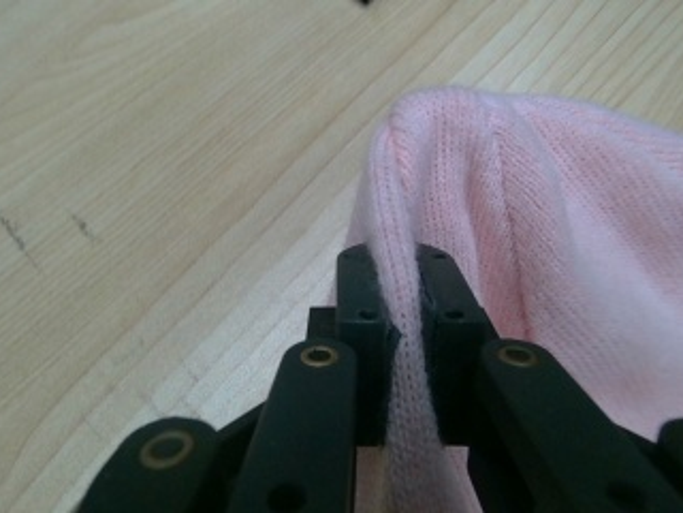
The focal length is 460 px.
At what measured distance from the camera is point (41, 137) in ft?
0.589

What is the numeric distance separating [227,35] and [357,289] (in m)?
0.145

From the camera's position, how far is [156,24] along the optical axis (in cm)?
19.0

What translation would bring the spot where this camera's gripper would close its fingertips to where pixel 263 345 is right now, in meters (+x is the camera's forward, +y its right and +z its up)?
(0.042, -0.036, -0.022)

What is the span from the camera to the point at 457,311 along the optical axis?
0.082m

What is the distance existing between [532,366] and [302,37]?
163 millimetres

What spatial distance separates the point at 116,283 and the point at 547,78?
0.580ft

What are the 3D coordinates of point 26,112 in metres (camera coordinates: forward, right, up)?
(0.183, -0.125, 0.057)

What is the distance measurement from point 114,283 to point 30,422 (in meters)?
0.052

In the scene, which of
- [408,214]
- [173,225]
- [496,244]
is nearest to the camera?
[408,214]

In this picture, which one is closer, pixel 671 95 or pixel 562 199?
pixel 562 199

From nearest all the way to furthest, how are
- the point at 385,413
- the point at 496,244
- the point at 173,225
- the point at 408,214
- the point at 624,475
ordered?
the point at 624,475, the point at 385,413, the point at 408,214, the point at 496,244, the point at 173,225

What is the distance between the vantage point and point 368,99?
177mm

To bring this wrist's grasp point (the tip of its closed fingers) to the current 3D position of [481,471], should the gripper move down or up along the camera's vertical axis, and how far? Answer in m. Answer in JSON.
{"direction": "down", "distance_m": 0.026}

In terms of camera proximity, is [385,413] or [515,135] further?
[515,135]

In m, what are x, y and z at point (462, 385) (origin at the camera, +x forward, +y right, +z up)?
(0.081, 0.021, -0.023)

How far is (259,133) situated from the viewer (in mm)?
176

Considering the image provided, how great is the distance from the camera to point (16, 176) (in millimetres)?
176

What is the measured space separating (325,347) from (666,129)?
0.496 feet

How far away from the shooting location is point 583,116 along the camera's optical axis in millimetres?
154

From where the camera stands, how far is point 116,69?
18.6cm

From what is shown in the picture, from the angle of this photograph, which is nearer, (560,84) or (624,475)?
(624,475)

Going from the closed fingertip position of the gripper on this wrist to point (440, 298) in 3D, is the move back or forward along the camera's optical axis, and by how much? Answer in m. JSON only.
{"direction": "back", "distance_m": 0.027}

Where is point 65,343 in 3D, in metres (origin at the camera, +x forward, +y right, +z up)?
(0.159, -0.095, -0.030)

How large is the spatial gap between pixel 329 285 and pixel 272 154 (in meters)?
0.054

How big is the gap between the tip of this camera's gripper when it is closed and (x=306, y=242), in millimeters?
57

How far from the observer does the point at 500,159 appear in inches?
5.51
